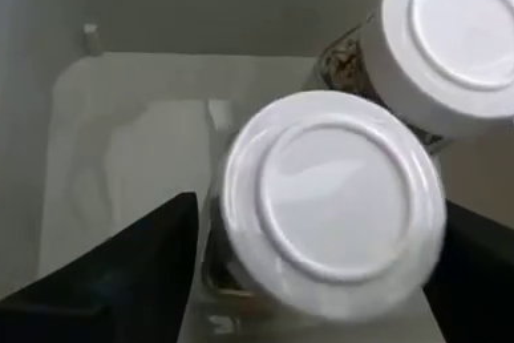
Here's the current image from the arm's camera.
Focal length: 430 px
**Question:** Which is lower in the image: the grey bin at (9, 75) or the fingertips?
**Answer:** the fingertips

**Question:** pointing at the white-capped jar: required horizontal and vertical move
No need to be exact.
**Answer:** right 3mm and up 17mm

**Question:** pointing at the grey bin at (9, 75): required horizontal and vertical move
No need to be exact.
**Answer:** left 95mm and up 25mm

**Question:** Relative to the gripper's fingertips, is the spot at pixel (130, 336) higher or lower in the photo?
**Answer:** lower

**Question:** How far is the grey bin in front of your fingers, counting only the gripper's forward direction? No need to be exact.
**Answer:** roughly 46mm

